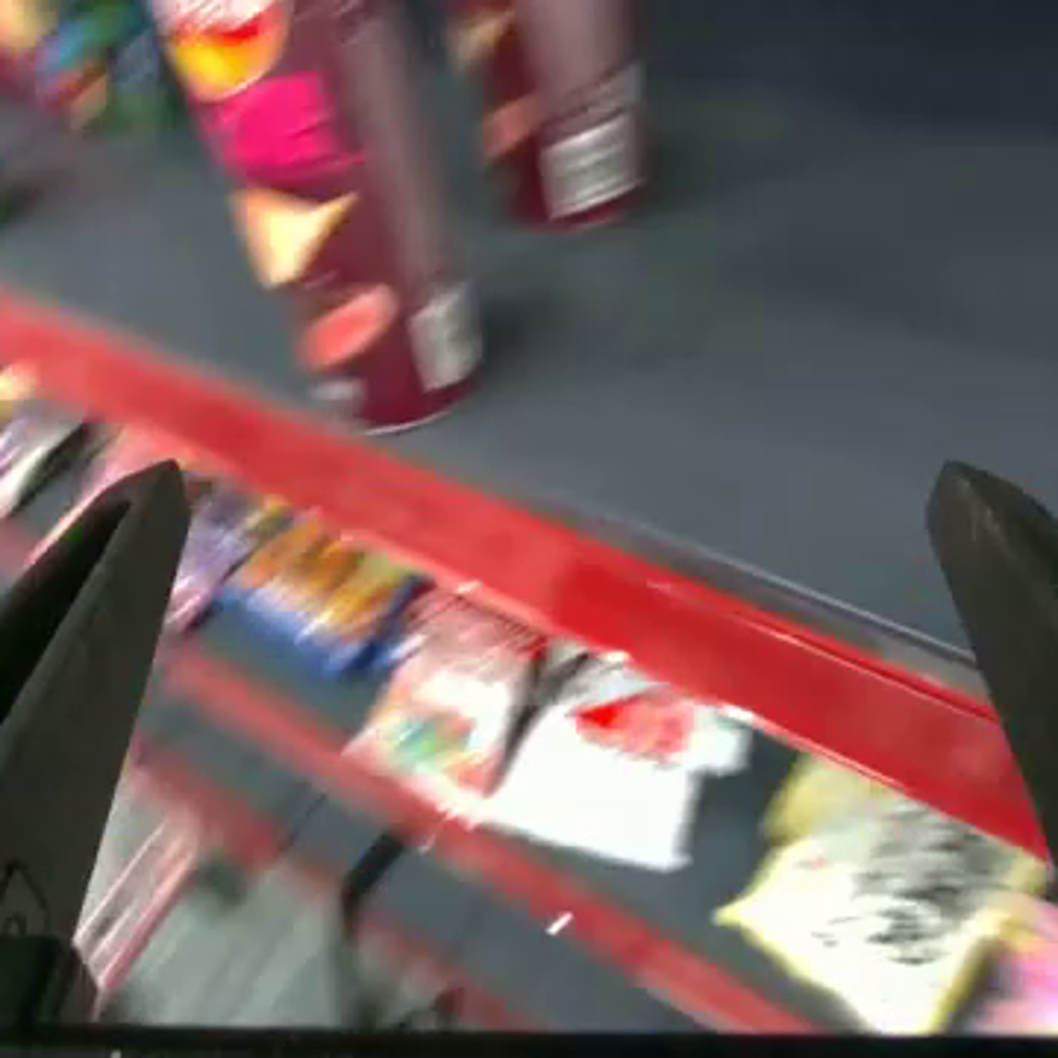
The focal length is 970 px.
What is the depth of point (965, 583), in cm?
11.7
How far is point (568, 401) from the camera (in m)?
0.352
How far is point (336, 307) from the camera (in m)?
0.300
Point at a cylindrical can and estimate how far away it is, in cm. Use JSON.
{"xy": [545, 54], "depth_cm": 36.8}
